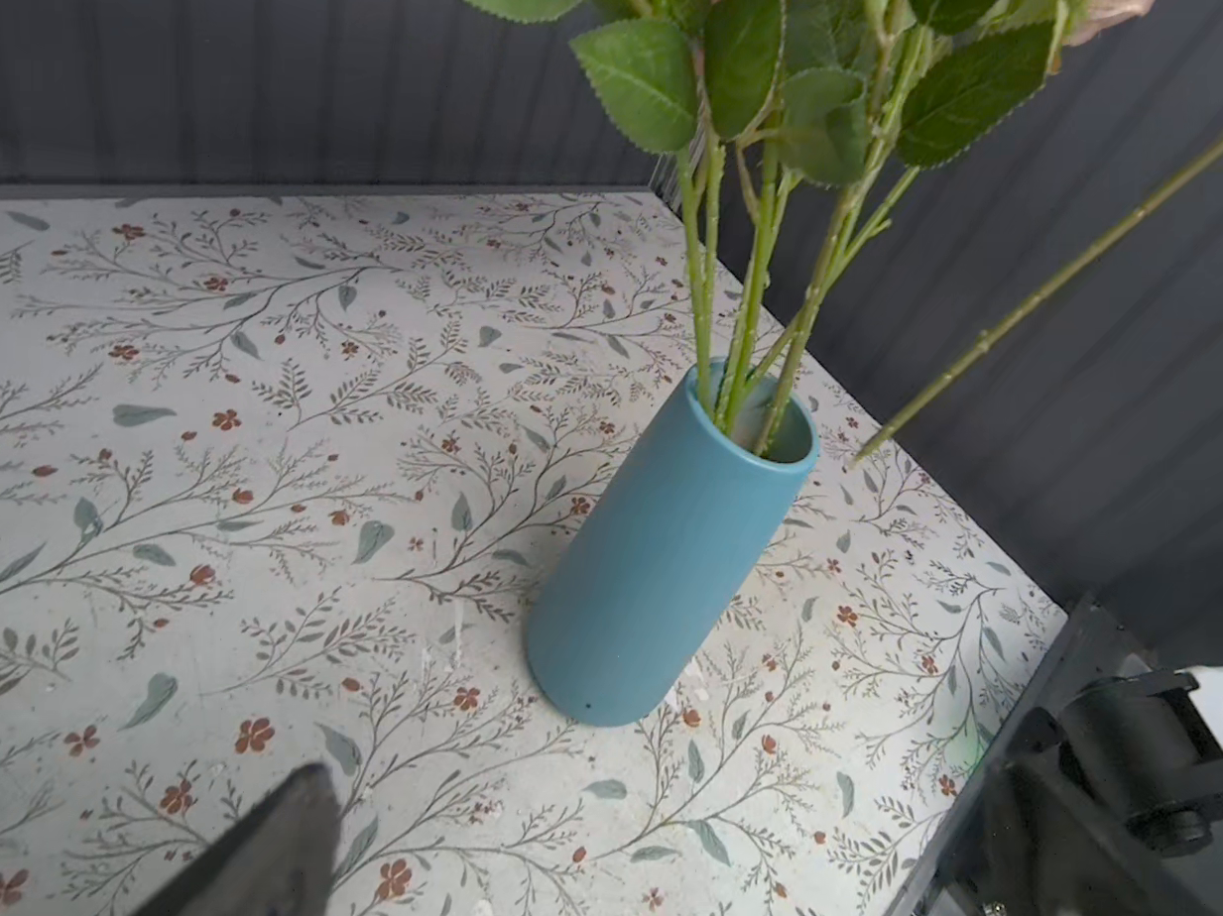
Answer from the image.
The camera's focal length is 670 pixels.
Input: Towing the blue vase near <681, 525> and the green leaf near <636, 55> away from the lens together, is the green leaf near <636, 55> the trailing one?
Output: Yes.
Input: If the items were numbered upward starting from the bottom of the picture, which of the green leaf near <636, 55> or the blue vase near <681, 525> gets the larger number?
Output: The green leaf.
Input: Which would take less wrapping paper to cover completely, the blue vase near <681, 525> or the green leaf near <636, 55>?
Output: The green leaf.
